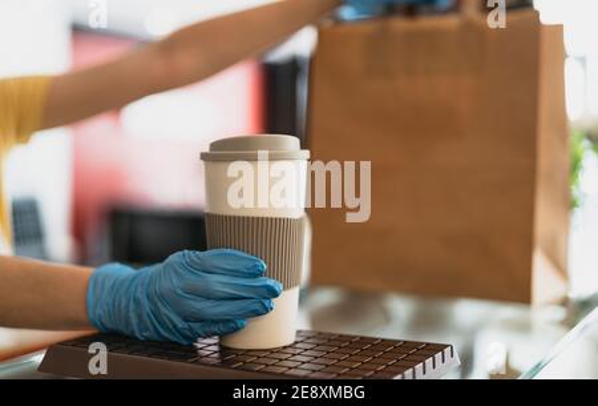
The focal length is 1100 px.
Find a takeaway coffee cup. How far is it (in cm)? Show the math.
Pixel: (259, 221)
Opposite edges: (251, 136), (275, 346)
Size in the image = √((275 - 251)² + (346 - 136)²) = 211 px
Real size ≈ 17.4 cm
Depth = focal length × real size / size in the image = 1100 × 17.4 / 211 = 90.7 cm
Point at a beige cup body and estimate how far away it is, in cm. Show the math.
Pixel: (291, 209)
Opposite edges: (254, 161), (271, 348)
Size in the image = √((271 - 254)² + (348 - 161)²) = 188 px
Real size ≈ 15.6 cm
Depth = focal length × real size / size in the image = 1100 × 15.6 / 188 = 91.3 cm
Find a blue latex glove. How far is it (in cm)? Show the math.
Pixel: (181, 296)
Opposite edges: (88, 305), (281, 286)
Size in the image = √((281 - 88)² + (305 - 286)²) = 194 px
Real size ≈ 16.3 cm
Depth = focal length × real size / size in the image = 1100 × 16.3 / 194 = 92.4 cm
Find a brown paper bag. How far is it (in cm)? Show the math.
Pixel: (447, 156)
Opposite edges: (415, 20), (479, 297)
Size in the image = √((479 - 415)² + (297 - 20)²) = 284 px
Real size ≈ 32.3 cm
Depth = focal length × real size / size in the image = 1100 × 32.3 / 284 = 125.1 cm
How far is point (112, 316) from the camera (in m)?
0.960
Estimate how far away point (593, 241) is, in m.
1.378
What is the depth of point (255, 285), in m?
0.896
